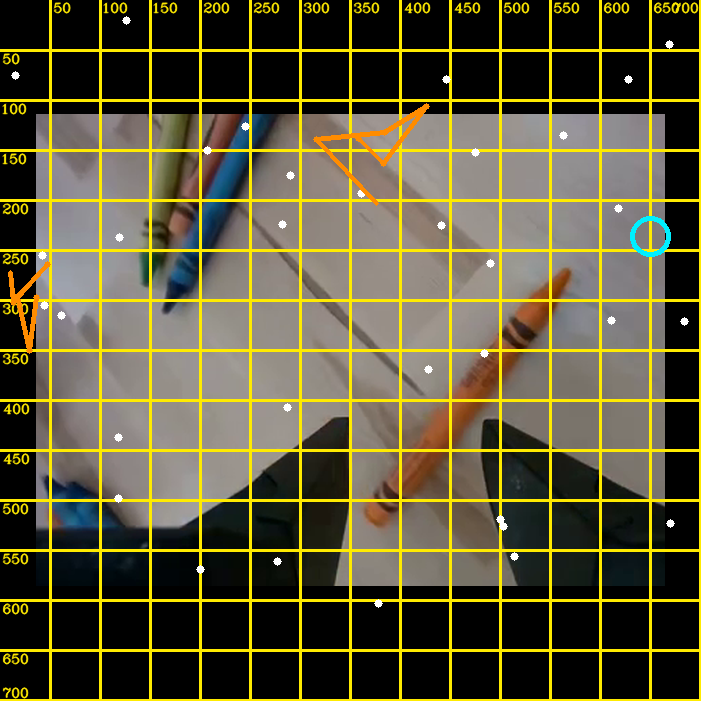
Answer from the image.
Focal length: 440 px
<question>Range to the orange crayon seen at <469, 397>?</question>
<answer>Around 13 cm.</answer>
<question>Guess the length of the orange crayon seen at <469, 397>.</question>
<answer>It's 9 cm long.</answer>
